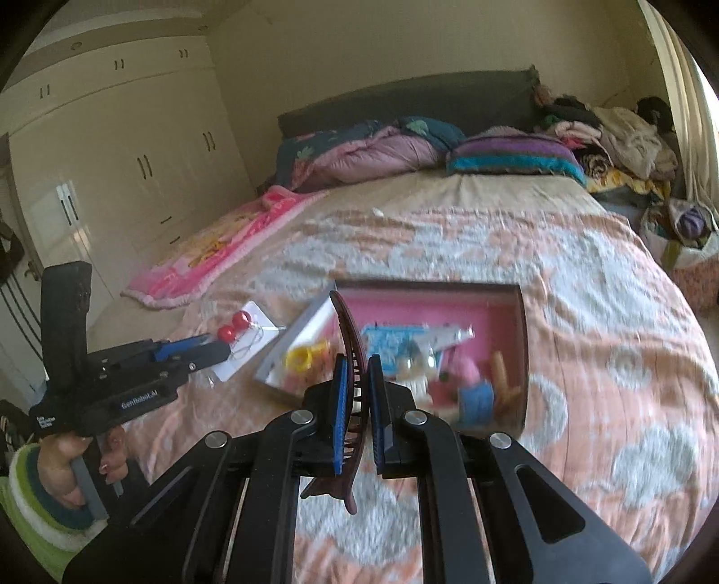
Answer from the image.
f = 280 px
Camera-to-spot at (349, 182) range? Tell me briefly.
Looks like 1.34m.

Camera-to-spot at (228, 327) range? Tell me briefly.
Looks like 0.22m.

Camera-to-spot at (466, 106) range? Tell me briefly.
Looks like 1.48m.

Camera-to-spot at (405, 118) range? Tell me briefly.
Looks like 1.19m.

